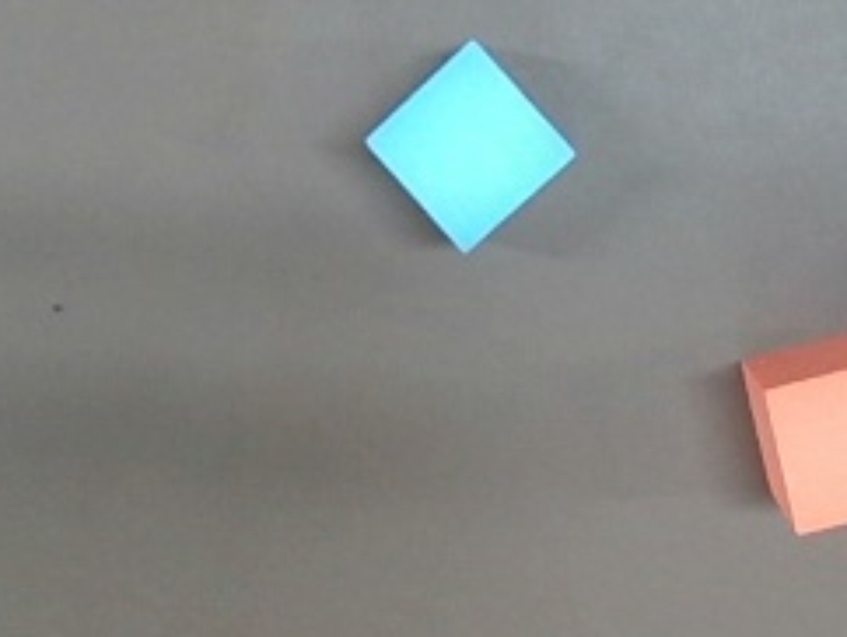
**If the neighbour cube seen at (841,425) were pushed sideways until it fit snugly against the blue cube seen at (467,145), which way would it travel in the photo, right or left?**
left

**Would pulling the neighbour cube seen at (841,425) to the left bring it closer to the centre of the photo?**
yes

